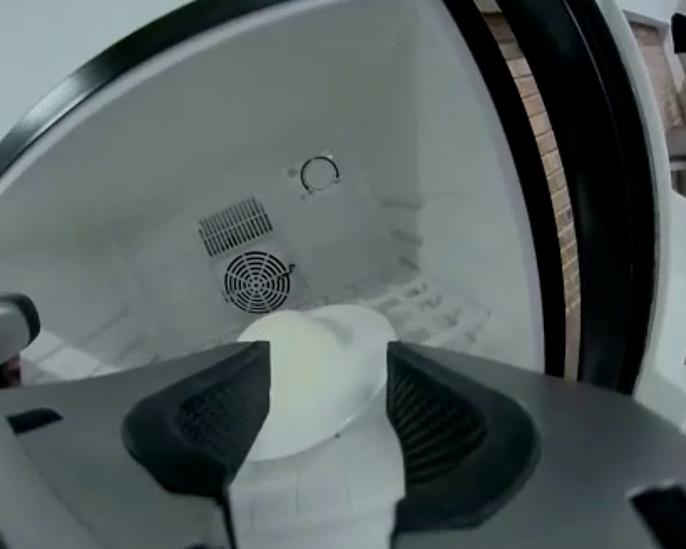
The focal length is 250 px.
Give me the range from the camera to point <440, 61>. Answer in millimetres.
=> 88 mm
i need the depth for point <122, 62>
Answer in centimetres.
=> 5.8 cm
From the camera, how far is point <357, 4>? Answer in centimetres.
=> 7.2 cm
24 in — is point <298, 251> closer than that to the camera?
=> yes
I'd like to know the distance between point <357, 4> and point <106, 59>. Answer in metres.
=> 0.115 m
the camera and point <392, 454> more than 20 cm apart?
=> yes
